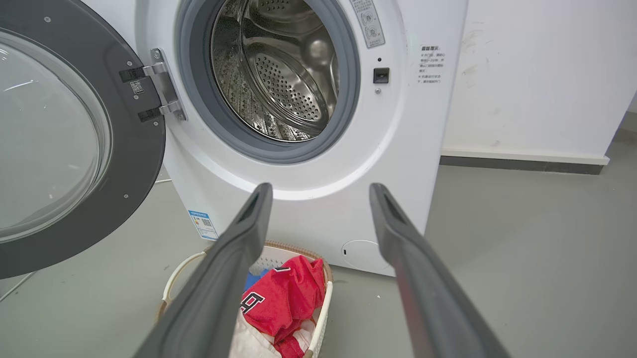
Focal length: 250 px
The door near <139, 149> lies at a distance from the steel drum near <283, 74> of about 483 mm.
Point <367, 123> has a depth from the camera of 409 mm.
The door near <139, 149> appears at a camera distance of 462 mm.
Comparing how far point <288, 265> and the steel drum near <283, 74> are from the camera, the nearer is point <288, 265>.
